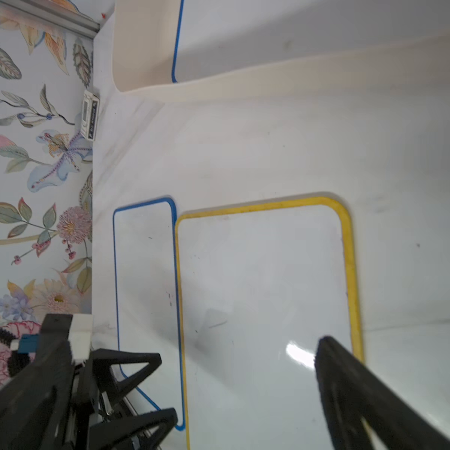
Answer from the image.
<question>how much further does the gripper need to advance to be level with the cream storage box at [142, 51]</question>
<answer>0.364 m</answer>
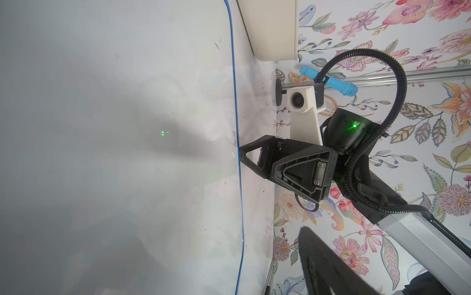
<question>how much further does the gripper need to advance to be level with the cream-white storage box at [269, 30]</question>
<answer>0.236 m</answer>
